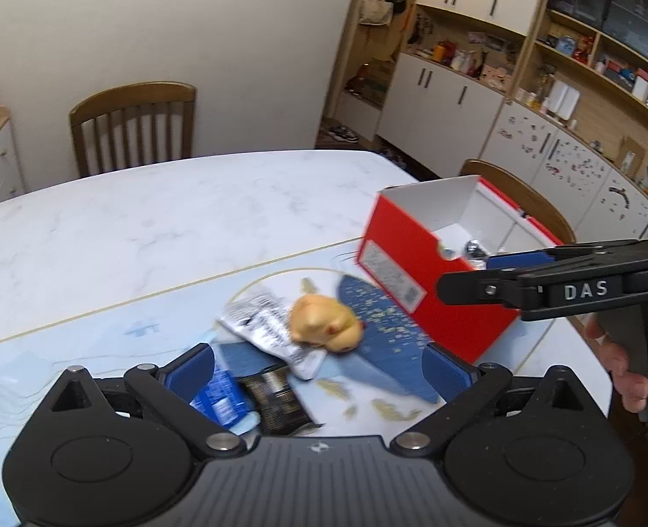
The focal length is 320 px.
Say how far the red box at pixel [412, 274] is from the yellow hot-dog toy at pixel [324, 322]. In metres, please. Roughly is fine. 0.13 metres
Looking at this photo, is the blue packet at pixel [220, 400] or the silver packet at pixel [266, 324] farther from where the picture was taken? The silver packet
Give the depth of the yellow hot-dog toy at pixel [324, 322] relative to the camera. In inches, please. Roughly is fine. 11 inches
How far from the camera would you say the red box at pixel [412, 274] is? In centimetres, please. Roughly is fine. 36 centimetres
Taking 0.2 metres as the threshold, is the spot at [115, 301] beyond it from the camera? Yes
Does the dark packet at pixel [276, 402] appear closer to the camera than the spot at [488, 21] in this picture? Yes
